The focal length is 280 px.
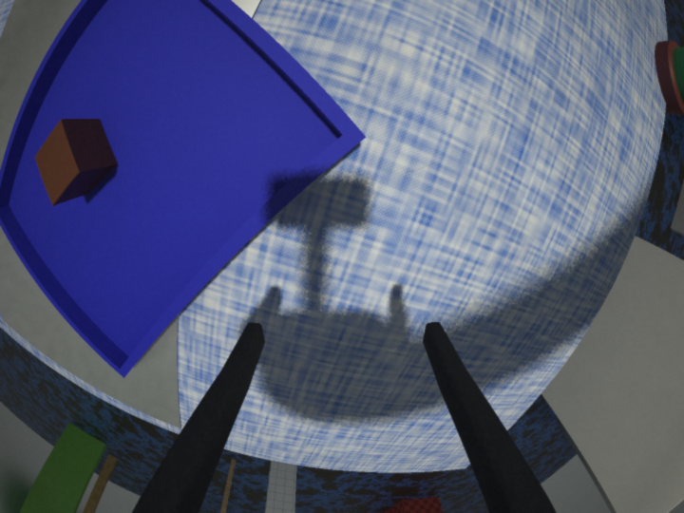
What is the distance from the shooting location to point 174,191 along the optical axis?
0.144 m

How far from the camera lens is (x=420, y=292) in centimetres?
18.4

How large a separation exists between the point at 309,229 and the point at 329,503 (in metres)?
2.838

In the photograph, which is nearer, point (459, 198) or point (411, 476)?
point (459, 198)

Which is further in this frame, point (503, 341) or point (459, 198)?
point (503, 341)

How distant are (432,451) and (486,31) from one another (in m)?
0.409

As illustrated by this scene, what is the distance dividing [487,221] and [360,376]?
150mm

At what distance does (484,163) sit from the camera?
0.154m

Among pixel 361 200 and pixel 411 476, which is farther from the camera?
pixel 411 476

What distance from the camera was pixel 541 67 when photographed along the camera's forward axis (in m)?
0.127

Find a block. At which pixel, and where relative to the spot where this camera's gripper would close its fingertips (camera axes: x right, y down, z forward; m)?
(74, 159), offset (-0.145, -0.086, -0.019)

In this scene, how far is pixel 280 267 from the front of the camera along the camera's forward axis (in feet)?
0.565

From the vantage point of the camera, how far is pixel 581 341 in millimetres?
722

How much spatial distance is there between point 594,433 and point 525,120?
3.393ft

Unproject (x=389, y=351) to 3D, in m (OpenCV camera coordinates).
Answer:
(0.036, 0.072, 0.203)

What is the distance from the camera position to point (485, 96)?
0.137 m

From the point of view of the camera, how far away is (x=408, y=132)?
14.6 cm

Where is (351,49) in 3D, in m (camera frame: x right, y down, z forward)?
(0.005, -0.114, 0.126)

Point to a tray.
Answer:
(172,154)
